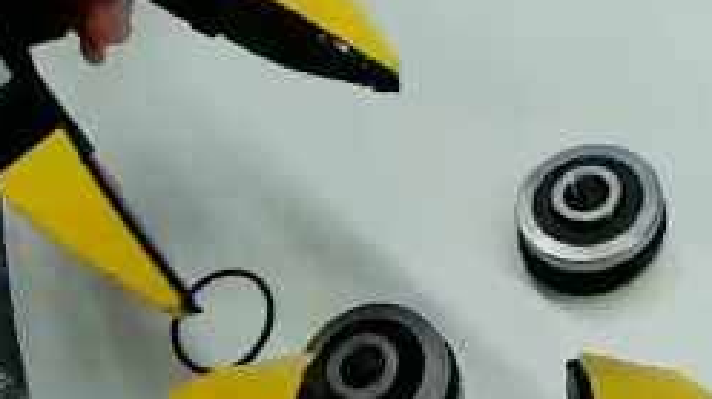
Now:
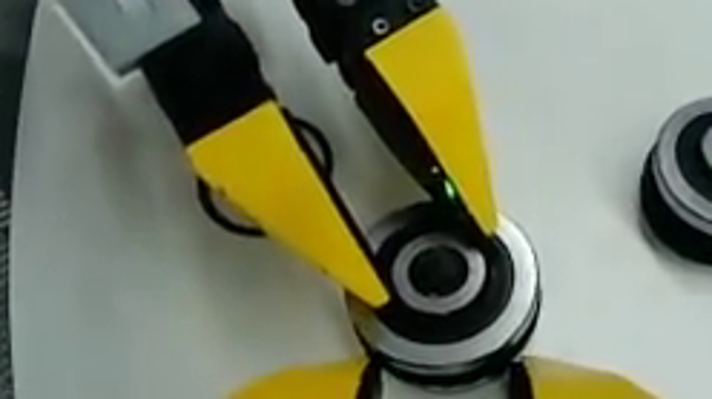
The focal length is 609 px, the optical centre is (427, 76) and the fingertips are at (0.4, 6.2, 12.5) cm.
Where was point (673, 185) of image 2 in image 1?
[537, 241]
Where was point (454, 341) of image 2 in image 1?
out of view
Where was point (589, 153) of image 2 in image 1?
[473, 230]
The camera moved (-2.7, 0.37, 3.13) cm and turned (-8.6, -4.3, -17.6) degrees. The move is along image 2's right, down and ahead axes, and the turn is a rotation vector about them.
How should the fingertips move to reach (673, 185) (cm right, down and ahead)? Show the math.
In image 1: (537, 241)
Lens distortion: too large to triangulate
Estimated depth ≈ 13.1 cm
Right of the camera ≈ 5.7 cm
Down from the camera ≈ 2.5 cm
Offset = (right, down, depth) − fingertips = (5.7, 2.5, 13.1) − (0.4, 6.2, 12.5) = (5.3, -3.7, 0.6) cm
Between the fingers? no
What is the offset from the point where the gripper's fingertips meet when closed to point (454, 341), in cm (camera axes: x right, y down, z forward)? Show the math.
In image 1: out of view, so can't triangulate
Estimated depth ≈ 11.3 cm
Right of the camera ≈ 0.5 cm
Down from the camera ≈ 5.3 cm
Offset = (right, down, depth) − fingertips = (0.5, 5.3, 11.3) − (0.4, 6.2, 12.5) = (0.1, -0.9, -1.2) cm
Between the fingers? yes
